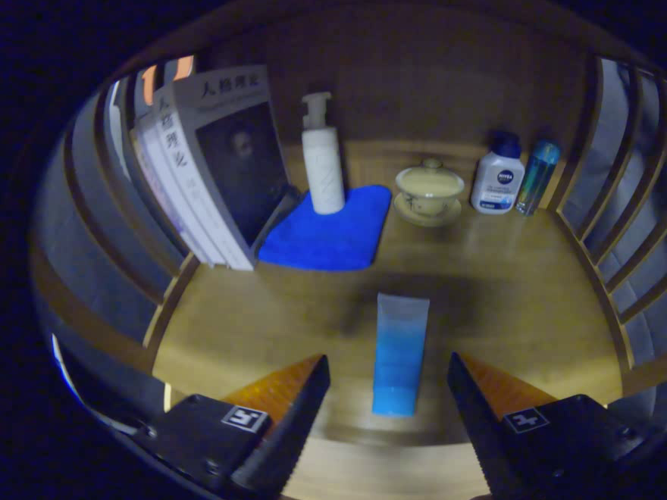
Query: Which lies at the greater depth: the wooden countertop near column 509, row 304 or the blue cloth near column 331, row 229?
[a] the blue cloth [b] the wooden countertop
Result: a
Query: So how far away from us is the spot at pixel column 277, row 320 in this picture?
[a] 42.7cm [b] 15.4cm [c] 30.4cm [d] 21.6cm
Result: d
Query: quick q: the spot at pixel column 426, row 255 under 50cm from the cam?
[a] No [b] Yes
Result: b
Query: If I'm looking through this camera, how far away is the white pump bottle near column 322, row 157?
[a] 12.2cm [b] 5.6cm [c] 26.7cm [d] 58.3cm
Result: c
